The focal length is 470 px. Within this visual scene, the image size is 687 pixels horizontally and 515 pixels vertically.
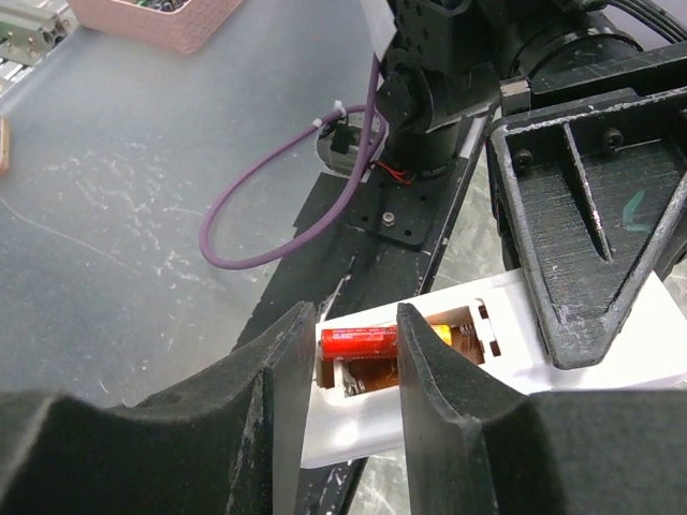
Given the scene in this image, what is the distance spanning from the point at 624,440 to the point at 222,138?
48.7 centimetres

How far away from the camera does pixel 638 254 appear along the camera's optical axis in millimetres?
133

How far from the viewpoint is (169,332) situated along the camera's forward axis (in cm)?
37.7

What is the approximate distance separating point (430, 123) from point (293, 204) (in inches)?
6.05

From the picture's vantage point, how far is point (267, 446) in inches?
3.34

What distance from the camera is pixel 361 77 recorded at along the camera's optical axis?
50.9cm

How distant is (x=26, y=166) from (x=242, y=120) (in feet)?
0.71

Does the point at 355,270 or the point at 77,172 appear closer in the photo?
the point at 355,270

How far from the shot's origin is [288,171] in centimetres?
45.0

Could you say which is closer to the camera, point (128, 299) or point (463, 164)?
point (128, 299)

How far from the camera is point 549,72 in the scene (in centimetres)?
19.2

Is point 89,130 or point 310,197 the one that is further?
point 89,130

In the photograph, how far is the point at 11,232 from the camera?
43.7 cm

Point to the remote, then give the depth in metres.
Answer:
(658, 359), 0.125 metres

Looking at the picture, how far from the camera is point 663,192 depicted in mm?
142

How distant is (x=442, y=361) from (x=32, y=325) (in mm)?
402

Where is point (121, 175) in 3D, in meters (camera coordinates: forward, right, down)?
(0.463, -0.214, -0.080)

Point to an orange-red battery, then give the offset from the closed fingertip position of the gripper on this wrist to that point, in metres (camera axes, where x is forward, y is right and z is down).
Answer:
[363,341], offset (0.001, 0.003, 0.009)

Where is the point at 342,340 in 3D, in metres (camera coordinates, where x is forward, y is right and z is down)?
(0.151, 0.000, 0.027)
